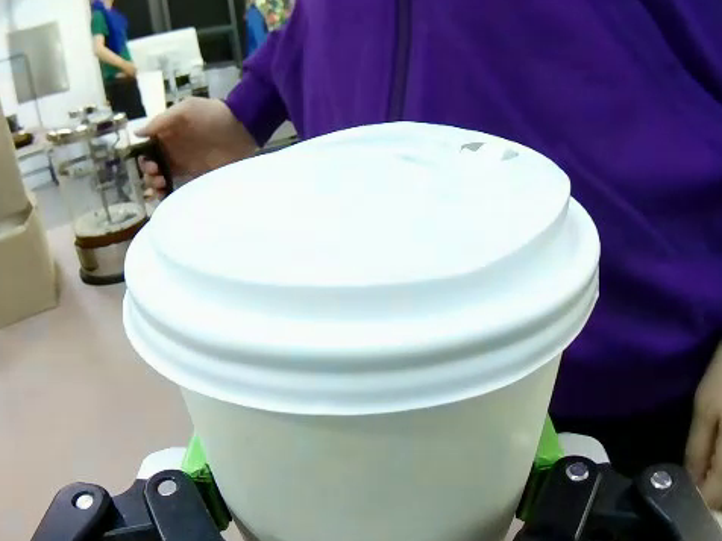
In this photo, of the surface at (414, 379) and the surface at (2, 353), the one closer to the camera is the surface at (414, 379).
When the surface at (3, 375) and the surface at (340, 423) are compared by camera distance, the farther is the surface at (3, 375).
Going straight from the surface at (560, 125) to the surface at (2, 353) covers 48.2 centimetres.
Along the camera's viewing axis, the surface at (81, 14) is 526.6 centimetres out.
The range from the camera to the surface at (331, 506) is 8.4 centimetres.
